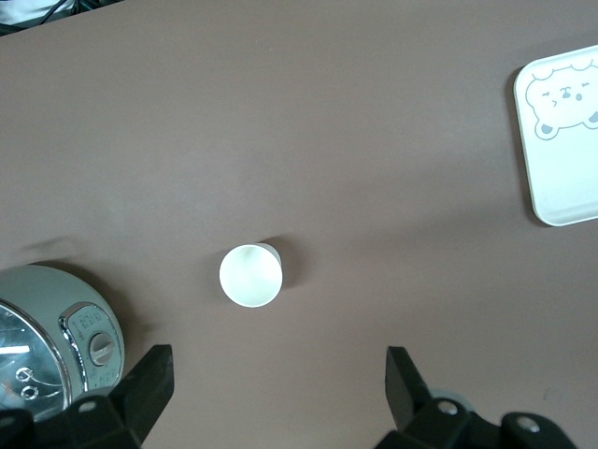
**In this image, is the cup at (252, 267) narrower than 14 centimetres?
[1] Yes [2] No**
1

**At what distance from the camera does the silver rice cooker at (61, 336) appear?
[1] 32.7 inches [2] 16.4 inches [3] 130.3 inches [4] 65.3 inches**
2

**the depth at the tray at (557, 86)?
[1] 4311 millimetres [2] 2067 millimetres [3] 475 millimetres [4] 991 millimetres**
3

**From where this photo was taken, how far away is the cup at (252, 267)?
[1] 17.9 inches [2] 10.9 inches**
1

